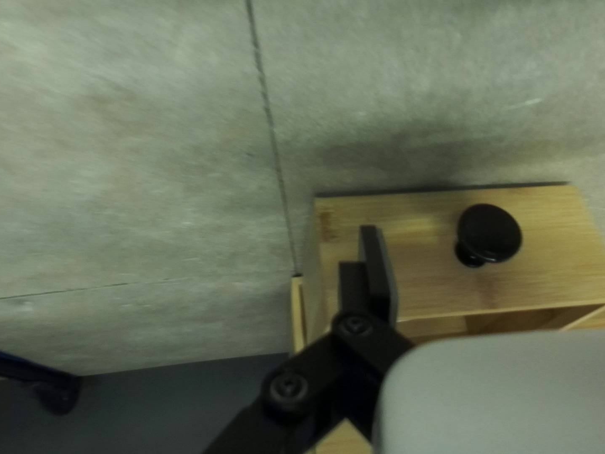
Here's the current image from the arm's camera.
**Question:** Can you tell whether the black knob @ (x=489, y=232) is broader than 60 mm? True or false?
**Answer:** False.

